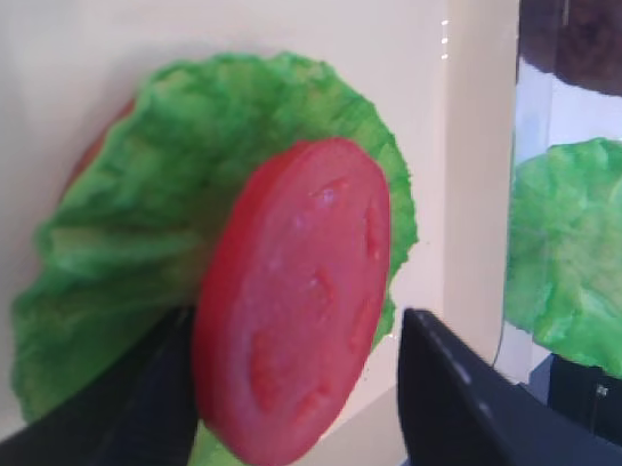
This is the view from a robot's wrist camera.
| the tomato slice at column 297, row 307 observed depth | 12 cm |
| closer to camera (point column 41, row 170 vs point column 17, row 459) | point column 17, row 459 |
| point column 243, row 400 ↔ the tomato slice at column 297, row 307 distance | 2 cm |
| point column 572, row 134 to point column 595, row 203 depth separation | 6 cm |
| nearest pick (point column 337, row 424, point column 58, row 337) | point column 58, row 337 |
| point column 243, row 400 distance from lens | 11 cm |
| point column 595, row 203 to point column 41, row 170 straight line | 24 cm |
